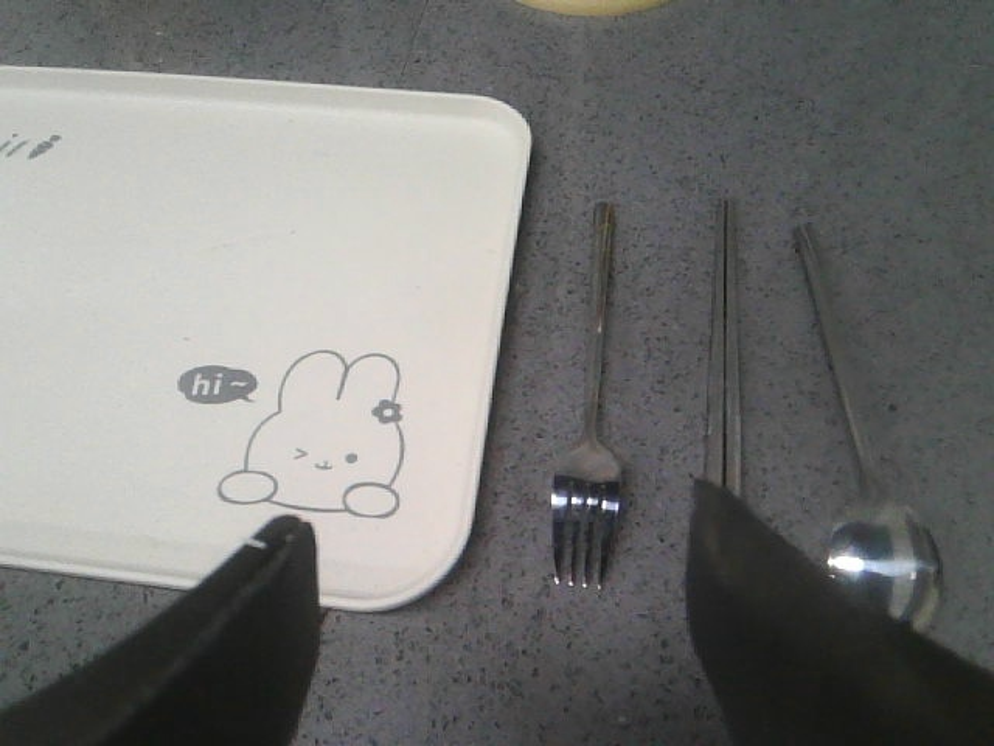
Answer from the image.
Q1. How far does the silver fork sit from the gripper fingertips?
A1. 17.1cm

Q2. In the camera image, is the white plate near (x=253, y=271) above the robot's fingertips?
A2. yes

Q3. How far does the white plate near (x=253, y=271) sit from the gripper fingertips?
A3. 26.3cm

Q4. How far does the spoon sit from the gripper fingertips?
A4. 20.1cm

